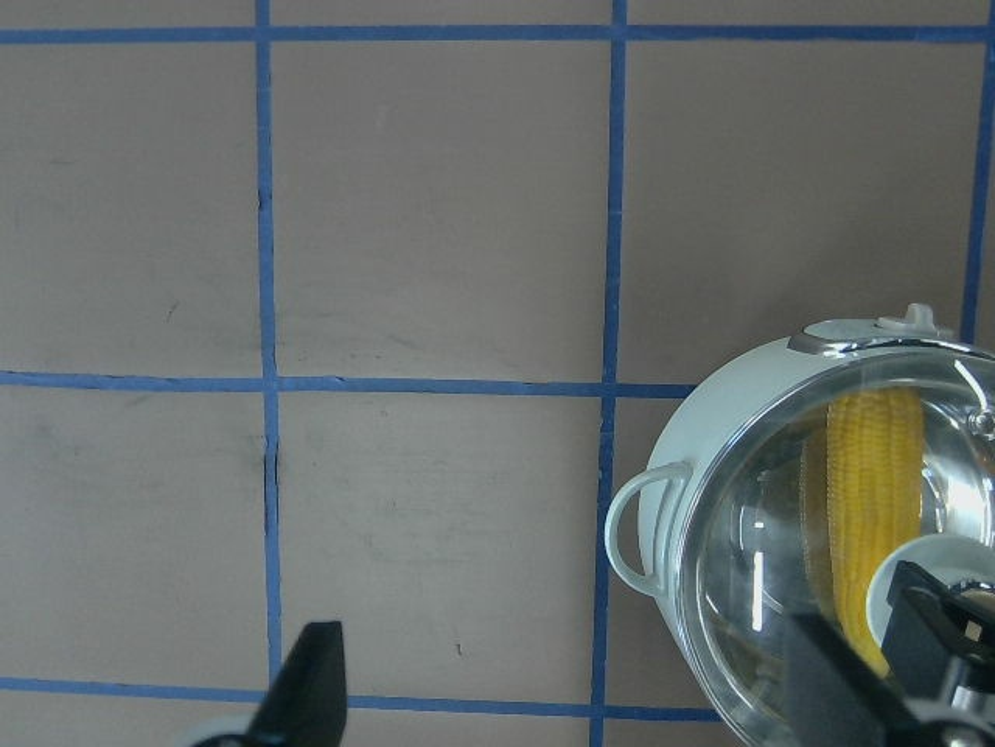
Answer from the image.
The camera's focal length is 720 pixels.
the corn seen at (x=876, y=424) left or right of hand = right
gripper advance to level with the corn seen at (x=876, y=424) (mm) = 243
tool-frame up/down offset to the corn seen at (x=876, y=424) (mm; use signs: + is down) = -5
